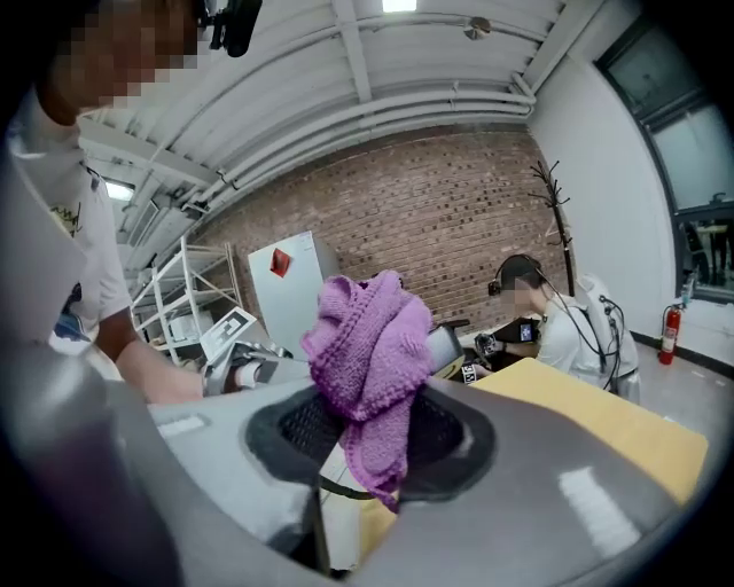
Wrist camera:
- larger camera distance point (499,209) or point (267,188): Point (267,188).
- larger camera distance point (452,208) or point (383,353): Point (452,208).
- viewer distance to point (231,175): 1.2 m.
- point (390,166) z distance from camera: 1.5 m.
